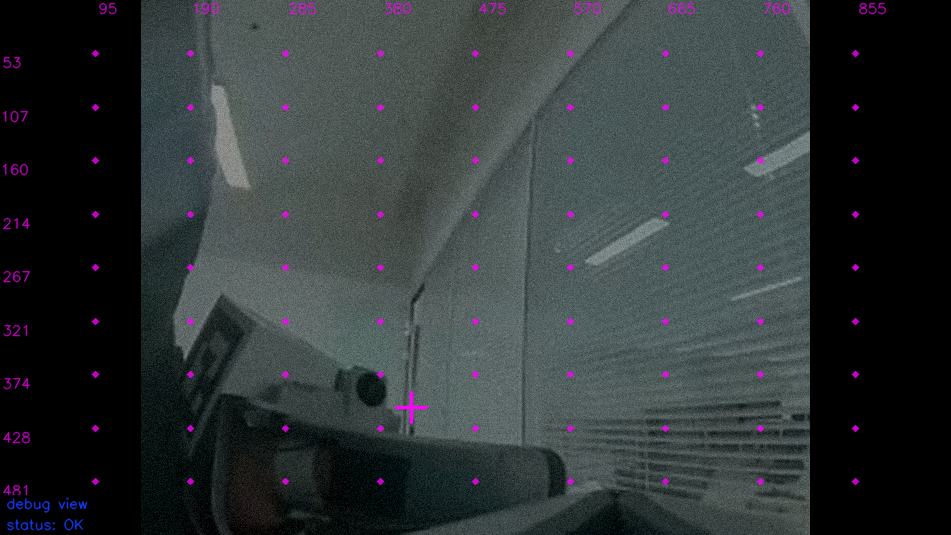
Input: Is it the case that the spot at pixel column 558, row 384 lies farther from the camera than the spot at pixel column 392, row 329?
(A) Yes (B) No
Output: (B) No
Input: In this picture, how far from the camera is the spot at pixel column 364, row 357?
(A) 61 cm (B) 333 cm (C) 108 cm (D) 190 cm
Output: (B) 333 cm
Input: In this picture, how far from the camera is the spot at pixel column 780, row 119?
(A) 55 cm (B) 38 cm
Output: (B) 38 cm
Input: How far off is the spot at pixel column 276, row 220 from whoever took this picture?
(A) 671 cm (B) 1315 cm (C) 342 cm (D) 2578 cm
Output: (C) 342 cm
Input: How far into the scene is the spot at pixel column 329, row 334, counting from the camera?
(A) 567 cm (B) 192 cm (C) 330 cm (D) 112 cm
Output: (C) 330 cm
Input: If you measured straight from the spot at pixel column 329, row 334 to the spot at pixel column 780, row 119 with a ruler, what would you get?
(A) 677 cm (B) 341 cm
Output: (B) 341 cm
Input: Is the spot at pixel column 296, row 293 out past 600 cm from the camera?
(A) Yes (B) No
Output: (B) No
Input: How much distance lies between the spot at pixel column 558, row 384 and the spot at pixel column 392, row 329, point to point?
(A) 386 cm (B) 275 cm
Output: (B) 275 cm
